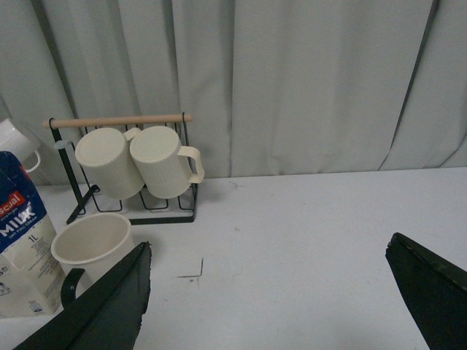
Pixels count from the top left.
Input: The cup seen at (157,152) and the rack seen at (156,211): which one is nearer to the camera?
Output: The cup.
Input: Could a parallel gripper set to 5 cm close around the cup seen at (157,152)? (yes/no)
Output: No.
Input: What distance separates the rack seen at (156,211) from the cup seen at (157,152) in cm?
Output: 15.6 cm.
